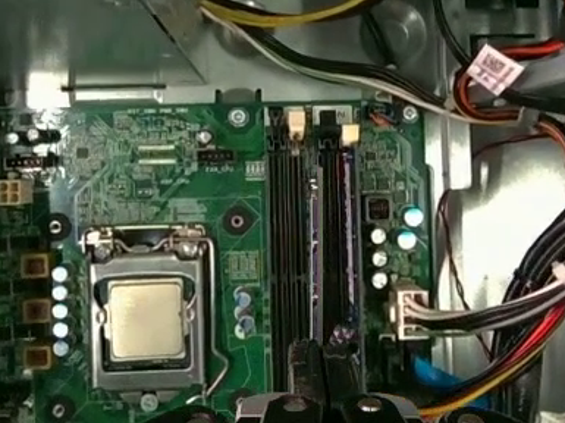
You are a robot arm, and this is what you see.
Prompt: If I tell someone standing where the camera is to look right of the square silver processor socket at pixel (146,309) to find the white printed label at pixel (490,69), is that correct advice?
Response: Yes.

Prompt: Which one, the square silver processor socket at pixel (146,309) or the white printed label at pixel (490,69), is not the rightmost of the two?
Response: The square silver processor socket.

